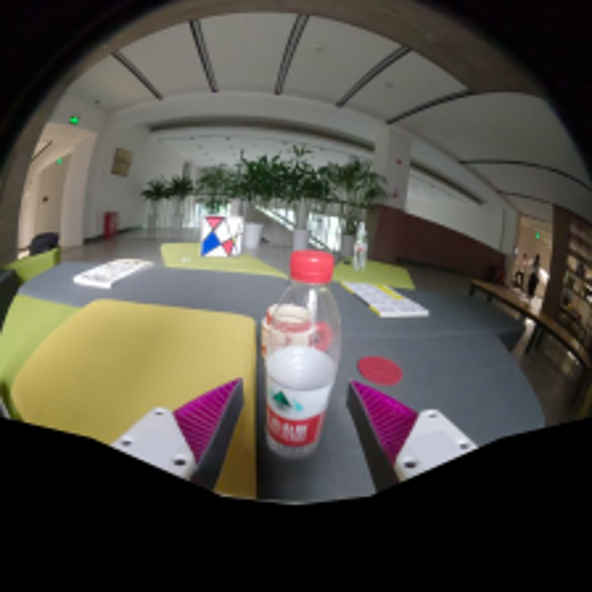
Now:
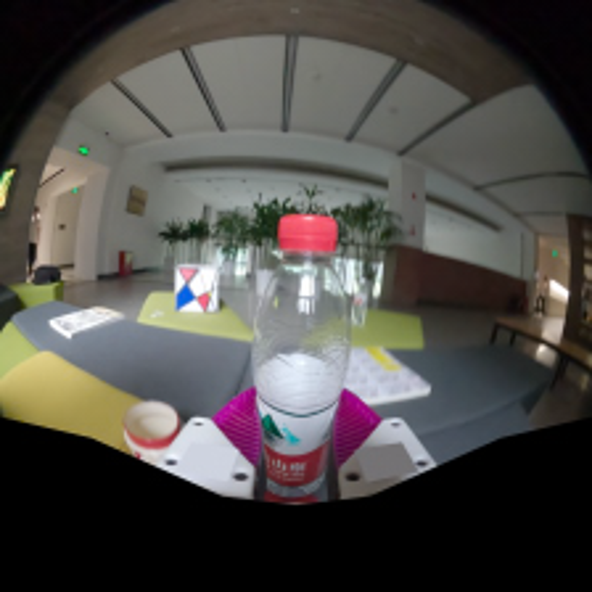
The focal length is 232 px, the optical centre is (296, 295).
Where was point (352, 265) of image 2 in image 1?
[336, 222]
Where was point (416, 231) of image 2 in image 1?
[399, 194]
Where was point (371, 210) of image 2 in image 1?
[357, 170]
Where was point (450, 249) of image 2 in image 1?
[430, 214]
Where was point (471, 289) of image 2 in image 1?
[449, 253]
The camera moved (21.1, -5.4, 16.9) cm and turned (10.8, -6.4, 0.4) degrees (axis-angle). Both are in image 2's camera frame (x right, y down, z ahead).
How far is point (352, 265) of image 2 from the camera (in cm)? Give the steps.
Match in image 1: (336, 222)
Lens distortion: small
With the camera's turn undone = (336, 222) rotated by (-10.8, 6.4, -0.4) degrees = (361, 266)
Shift in x = 361 - 352 = 9 px, too small to triangulate
Depth by eye ≈ 797.7 cm
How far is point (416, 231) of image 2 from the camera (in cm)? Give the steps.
Match in image 1: (399, 194)
Lens distortion: too large to triangulate
Depth by eye ≈ 397.7 cm
